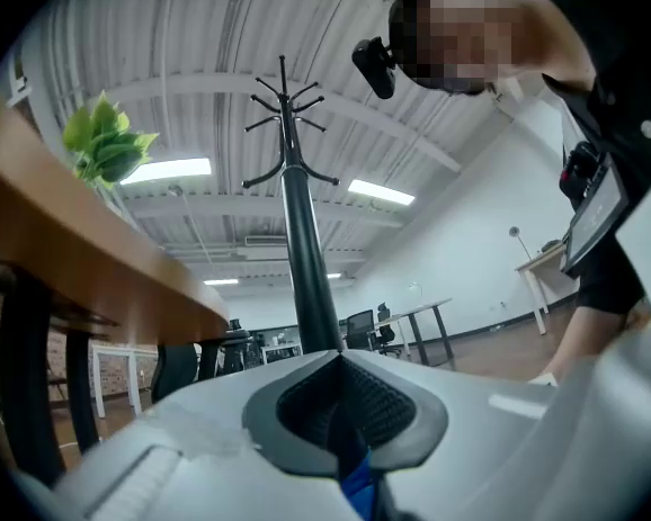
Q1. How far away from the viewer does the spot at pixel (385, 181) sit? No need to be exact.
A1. 2.8 m.

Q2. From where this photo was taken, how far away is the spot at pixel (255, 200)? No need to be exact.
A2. 2.6 m.

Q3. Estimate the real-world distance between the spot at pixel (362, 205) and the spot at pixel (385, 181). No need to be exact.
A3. 0.7 m.

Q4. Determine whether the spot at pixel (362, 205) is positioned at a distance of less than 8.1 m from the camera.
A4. Yes.

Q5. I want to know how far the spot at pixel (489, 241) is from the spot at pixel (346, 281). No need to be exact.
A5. 4.1 m.

